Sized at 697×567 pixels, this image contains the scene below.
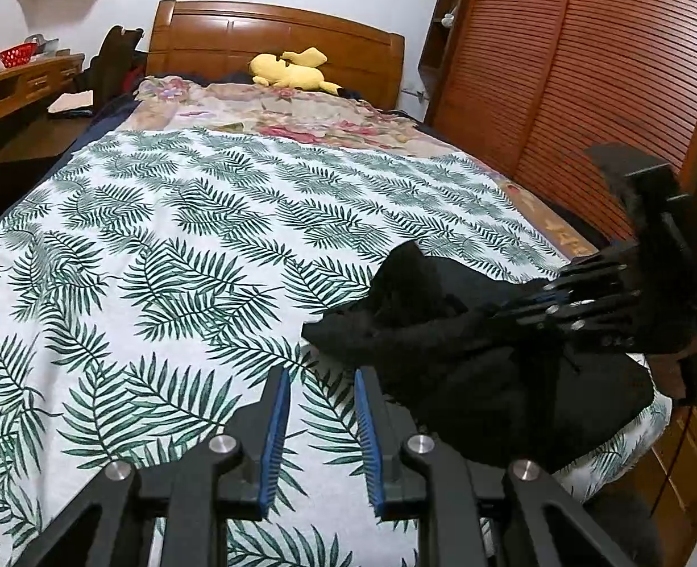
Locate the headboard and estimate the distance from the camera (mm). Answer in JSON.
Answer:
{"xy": [270, 34], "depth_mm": 1513}

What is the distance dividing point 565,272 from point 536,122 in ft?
4.05

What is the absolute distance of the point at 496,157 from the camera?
1370 millimetres

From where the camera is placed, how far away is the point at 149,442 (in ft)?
0.69

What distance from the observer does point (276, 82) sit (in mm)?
1504

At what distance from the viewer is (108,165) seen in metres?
0.60

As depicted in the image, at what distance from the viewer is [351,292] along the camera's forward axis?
457 mm

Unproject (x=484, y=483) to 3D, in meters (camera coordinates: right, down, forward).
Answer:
(0.034, 0.048, 0.071)

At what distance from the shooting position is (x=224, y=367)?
304mm

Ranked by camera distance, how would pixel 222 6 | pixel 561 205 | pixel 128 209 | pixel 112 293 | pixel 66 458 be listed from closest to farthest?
pixel 66 458
pixel 112 293
pixel 128 209
pixel 561 205
pixel 222 6

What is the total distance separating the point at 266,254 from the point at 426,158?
857mm

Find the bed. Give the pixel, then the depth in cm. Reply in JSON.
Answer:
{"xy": [129, 262], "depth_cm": 37.9}

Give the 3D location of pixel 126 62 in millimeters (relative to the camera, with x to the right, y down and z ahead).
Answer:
(-939, -970, 1056)

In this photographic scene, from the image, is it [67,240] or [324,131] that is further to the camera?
[324,131]

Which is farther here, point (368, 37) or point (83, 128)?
point (368, 37)

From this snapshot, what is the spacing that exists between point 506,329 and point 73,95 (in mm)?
1830

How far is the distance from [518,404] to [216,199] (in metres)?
0.55

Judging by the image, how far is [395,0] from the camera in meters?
1.63

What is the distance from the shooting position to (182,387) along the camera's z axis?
268 millimetres
